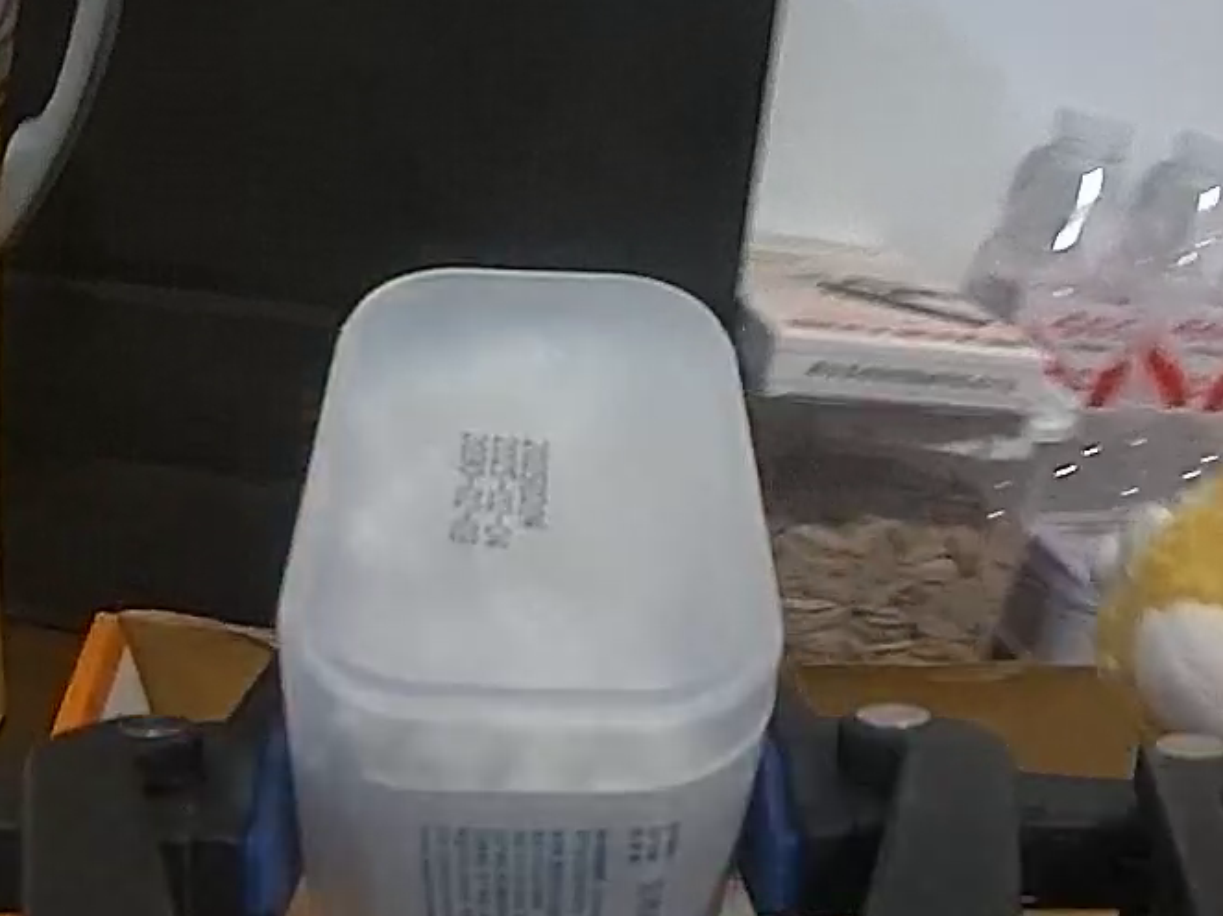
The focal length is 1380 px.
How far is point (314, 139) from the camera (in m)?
0.452
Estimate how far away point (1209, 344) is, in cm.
54.8
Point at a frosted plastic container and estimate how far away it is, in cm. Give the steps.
Position in the image: (531, 610)
Opposite edges: (281, 654), (778, 654)
Apparent size = 778 - 281 = 497 px
Physical size ≈ 3.9 cm
Distance from the camera = focal length · physical size / apparent size = 1380 · 3.9 / 497 = 10.8 cm
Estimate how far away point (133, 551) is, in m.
0.473
